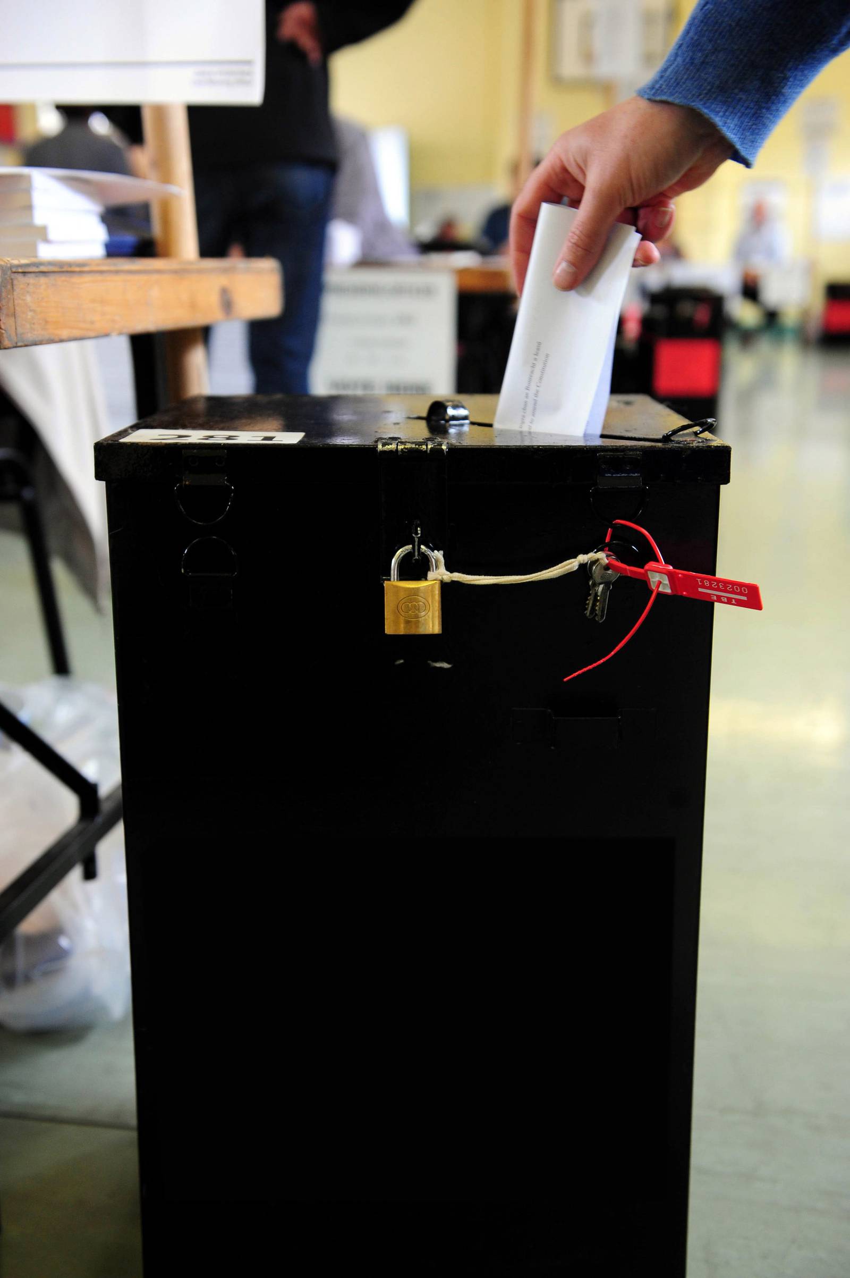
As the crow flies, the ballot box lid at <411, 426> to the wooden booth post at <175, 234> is 43.1 centimetres.
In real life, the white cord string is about 10.4 centimetres long.
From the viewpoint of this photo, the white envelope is 109.7 centimetres away.
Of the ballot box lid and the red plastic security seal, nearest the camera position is the red plastic security seal.
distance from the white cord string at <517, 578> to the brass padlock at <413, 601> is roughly 6.3 centimetres
